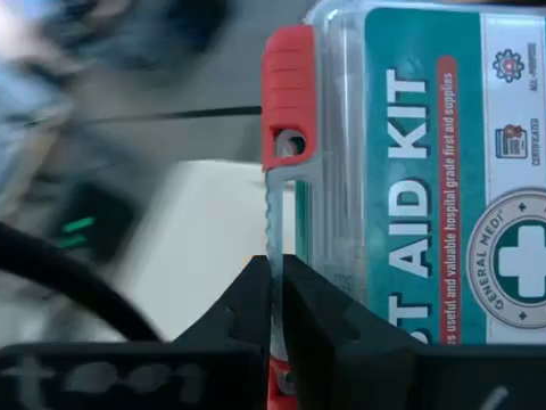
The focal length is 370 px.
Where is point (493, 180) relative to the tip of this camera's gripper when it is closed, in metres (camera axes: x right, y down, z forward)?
(0.064, -0.027, 0.006)

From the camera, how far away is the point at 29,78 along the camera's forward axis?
2.253 meters

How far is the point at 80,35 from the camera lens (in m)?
2.441

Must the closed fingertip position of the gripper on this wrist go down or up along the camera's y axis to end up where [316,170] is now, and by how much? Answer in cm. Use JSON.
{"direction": "up", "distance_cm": 3.0}

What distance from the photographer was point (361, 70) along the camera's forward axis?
4.31 inches

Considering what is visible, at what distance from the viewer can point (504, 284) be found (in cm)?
11.5

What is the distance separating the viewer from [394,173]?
110 mm

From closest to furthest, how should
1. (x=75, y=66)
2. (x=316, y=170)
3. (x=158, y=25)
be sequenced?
(x=316, y=170), (x=75, y=66), (x=158, y=25)

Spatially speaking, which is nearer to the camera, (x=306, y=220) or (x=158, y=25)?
(x=306, y=220)

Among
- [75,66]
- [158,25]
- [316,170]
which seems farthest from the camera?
[158,25]

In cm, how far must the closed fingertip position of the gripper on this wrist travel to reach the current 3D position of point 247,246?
42.2

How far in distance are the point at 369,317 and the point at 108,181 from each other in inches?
108.70

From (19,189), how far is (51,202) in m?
0.200

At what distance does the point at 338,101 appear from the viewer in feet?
0.362

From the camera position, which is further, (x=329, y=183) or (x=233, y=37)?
(x=233, y=37)

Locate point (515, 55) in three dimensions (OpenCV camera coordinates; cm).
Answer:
(7.4, -4.6, 11.9)

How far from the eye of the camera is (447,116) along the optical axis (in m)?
0.114

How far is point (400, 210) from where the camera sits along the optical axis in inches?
4.32

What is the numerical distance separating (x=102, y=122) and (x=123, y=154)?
10.30 inches

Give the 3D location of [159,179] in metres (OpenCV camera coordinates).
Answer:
(-0.865, -0.195, 2.755)

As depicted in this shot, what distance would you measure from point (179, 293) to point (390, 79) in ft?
1.354

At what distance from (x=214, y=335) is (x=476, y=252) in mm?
88

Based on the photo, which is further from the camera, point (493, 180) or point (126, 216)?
point (126, 216)

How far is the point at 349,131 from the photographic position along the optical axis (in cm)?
10.9

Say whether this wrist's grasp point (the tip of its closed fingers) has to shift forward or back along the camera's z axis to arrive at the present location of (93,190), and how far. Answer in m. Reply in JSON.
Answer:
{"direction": "forward", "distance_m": 2.384}

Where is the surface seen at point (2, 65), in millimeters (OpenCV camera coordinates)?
(-1682, -869, 2157)

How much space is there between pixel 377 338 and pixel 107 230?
275.6cm
